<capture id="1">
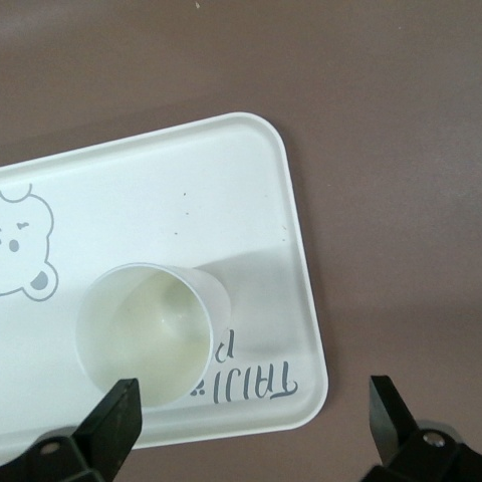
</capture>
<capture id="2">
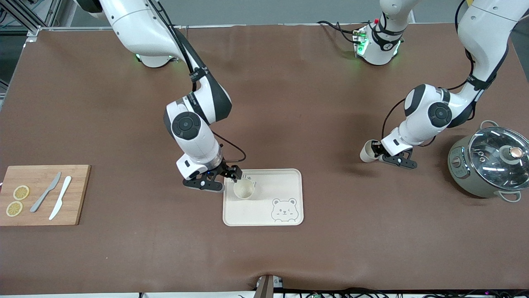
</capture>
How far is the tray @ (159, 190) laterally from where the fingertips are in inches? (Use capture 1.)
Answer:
left by 3.0 inches
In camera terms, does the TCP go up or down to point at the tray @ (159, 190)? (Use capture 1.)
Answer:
up
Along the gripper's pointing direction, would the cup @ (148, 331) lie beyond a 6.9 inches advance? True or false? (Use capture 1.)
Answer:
false
